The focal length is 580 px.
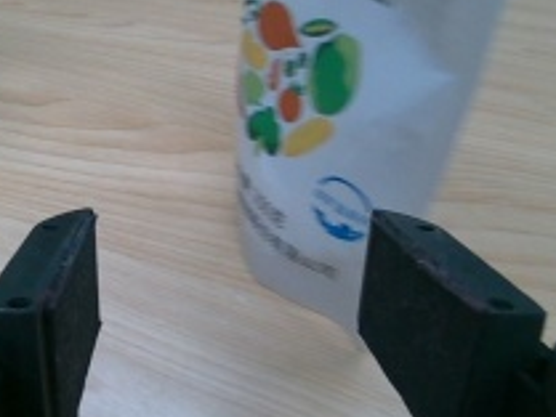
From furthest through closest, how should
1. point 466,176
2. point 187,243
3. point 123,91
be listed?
1. point 123,91
2. point 466,176
3. point 187,243

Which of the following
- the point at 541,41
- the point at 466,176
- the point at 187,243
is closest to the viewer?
the point at 187,243

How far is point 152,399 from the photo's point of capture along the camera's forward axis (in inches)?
6.00

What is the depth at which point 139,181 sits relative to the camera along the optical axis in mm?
226

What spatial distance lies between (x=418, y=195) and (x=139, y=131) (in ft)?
0.486

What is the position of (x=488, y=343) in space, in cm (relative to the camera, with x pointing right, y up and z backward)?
(2.5, -1.7, -7.5)

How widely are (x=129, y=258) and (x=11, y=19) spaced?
0.750ft

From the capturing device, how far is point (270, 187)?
0.565ft

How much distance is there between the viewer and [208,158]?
24.4 cm

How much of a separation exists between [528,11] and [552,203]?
212 millimetres

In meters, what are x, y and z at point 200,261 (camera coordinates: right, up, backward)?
(-0.027, -0.018, -0.196)

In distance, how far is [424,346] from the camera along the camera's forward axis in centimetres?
8.7

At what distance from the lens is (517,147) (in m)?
0.273

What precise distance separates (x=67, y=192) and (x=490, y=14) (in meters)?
0.159

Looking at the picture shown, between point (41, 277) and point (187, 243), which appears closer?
point (41, 277)

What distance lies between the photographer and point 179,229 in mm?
207

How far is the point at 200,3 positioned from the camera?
37.8 cm

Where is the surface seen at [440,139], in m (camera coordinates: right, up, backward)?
(0.035, 0.015, -0.137)

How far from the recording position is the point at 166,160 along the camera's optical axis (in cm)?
23.9

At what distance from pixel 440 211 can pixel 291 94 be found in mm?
98

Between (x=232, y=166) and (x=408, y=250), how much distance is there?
15.6 cm

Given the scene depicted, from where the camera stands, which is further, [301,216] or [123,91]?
[123,91]
